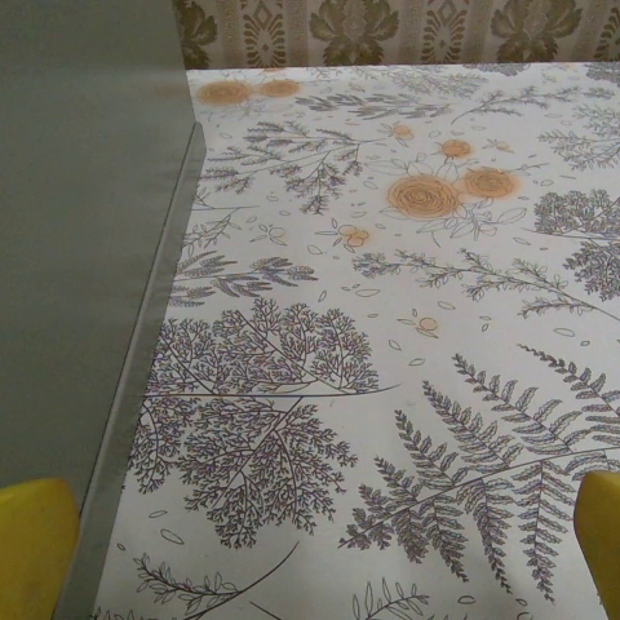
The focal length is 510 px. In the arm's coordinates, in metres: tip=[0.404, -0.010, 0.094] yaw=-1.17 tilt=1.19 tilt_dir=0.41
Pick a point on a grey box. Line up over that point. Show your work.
Grey box: at (34, 233)
Going straight down, the gripper lands at: (330, 608)
Offset right in the picture: about -0.076 m
Offset up in the picture: about 0.067 m
Picture right, in the arm's axes = (cos(yaw), sin(yaw)) = (cos(-1.17), sin(-1.17)) = (0.390, -0.921)
Picture up, in the arm's axes = (-sin(yaw), cos(yaw)) = (0.921, 0.390)
Move = offset right * picture right + offset up * picture up = -0.076 * (0.390, -0.921) + 0.067 * (0.921, 0.390) = (0.032, 0.096) m
New position = tip + move = (0.404, -0.010) + (0.032, 0.096) = (0.436, 0.086) m
Length of the move = sqrt(0.032^2 + 0.096^2) = 0.101 m
Lined up before the move (within 0.02 m)? 0.101 >= 0.02, so no
